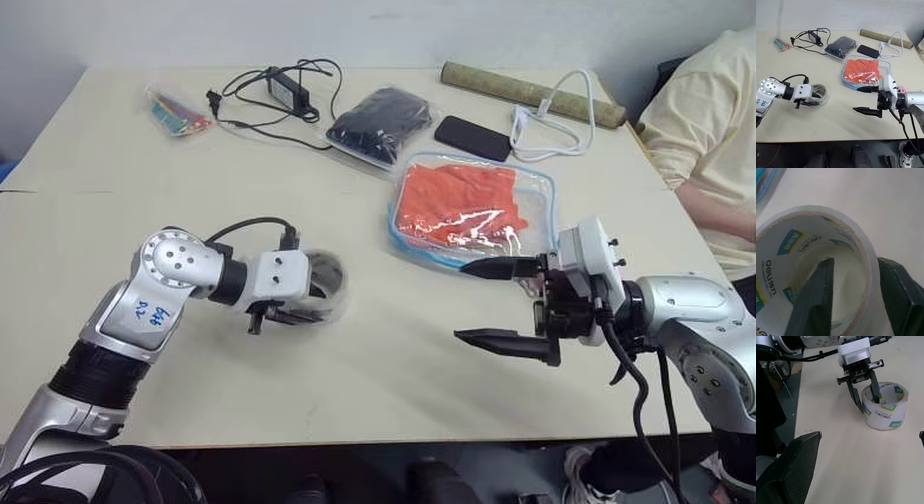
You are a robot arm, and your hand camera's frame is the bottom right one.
<question>How wide is the roll at (885, 411) from the gripper's point of view?
a) 0.08m
b) 0.12m
c) 0.18m</question>
<answer>a</answer>
<question>How far away does the roll at (885, 411) sit from the point where this was shot?
a) 0.25m
b) 0.39m</question>
<answer>a</answer>
